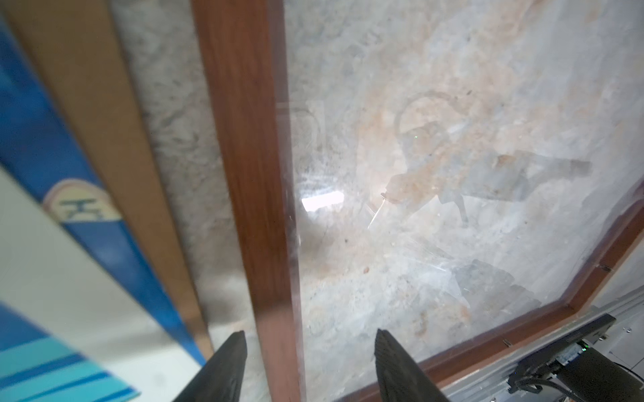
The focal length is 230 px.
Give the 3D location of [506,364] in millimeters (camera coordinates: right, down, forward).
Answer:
(248, 179, 284)

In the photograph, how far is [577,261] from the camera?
22.8cm

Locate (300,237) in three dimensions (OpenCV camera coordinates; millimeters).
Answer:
(-5, 10, 94)

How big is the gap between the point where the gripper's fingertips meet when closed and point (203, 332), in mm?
45

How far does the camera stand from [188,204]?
0.233 feet

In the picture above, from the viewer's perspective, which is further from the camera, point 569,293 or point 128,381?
point 569,293

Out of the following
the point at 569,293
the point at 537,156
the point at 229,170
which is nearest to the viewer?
the point at 229,170

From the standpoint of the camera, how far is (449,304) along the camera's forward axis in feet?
0.563

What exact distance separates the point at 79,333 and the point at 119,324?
1.1cm

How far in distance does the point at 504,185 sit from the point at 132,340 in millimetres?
194

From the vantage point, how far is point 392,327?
155 mm

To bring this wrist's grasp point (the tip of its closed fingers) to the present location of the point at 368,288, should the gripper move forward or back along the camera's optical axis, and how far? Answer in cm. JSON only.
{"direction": "forward", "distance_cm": 3.2}

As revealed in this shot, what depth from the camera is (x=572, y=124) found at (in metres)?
0.125

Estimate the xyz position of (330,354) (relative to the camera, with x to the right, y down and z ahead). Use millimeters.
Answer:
(12, 84, 142)

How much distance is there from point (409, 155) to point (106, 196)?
0.345 feet

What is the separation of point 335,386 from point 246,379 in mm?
75

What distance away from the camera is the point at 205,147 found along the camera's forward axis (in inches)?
2.59

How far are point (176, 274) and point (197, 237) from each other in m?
0.016

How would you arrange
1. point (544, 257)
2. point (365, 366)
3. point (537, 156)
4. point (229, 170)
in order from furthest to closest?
point (544, 257) → point (365, 366) → point (537, 156) → point (229, 170)

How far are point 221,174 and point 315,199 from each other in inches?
1.38

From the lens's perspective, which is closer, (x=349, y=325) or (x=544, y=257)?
(x=349, y=325)

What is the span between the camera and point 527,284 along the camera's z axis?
21.0 centimetres

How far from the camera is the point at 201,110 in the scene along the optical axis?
62 millimetres

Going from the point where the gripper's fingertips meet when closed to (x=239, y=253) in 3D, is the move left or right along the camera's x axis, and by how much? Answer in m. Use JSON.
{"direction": "left", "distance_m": 0.027}

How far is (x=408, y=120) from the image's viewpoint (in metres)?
0.088

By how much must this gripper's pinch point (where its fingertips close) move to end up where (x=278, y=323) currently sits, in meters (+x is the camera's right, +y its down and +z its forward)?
(-0.014, -0.004, 0.009)

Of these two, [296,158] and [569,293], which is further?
[569,293]
